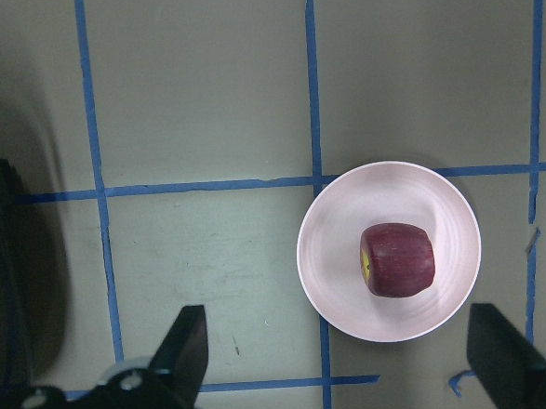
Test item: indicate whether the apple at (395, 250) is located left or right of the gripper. Right
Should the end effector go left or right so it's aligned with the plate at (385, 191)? Right
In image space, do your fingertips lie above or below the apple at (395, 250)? Below
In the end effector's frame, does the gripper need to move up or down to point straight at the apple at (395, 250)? Down
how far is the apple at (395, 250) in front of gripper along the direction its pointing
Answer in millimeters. Roughly 248 mm
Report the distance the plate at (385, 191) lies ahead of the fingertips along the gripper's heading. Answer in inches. Roughly 12.7 in
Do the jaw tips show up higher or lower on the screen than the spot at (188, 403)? Higher
